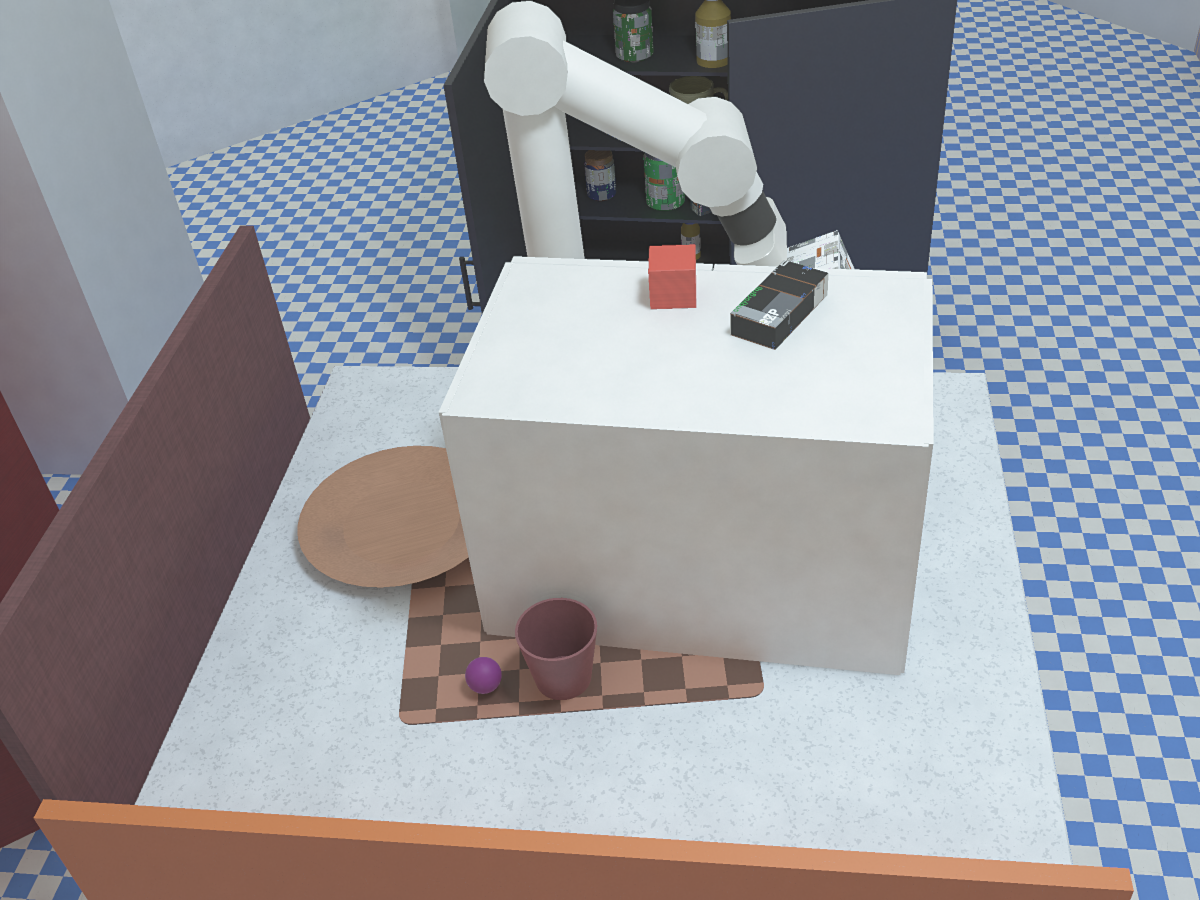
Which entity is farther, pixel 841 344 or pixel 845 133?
pixel 845 133

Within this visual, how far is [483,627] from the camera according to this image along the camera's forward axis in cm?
144.2

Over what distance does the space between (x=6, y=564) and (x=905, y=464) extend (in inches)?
71.61

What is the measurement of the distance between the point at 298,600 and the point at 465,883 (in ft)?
1.62

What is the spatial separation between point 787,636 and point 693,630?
0.10 metres

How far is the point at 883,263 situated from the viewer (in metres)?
2.55

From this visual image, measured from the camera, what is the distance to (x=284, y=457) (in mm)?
1859

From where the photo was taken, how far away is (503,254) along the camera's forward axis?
96.99 inches

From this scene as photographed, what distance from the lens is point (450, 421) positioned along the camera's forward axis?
1.23 m

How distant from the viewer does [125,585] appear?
4.631ft

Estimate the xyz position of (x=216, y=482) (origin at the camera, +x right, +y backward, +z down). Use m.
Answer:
(-0.499, -1.635, 0.042)

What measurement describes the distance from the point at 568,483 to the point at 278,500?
553mm

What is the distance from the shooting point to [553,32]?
4.543 ft

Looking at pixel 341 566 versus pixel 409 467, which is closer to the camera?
pixel 341 566

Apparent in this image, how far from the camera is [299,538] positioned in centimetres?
155.8

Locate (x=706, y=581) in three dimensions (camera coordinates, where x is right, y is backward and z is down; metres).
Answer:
(0.111, -1.315, 0.138)

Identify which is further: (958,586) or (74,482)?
(74,482)

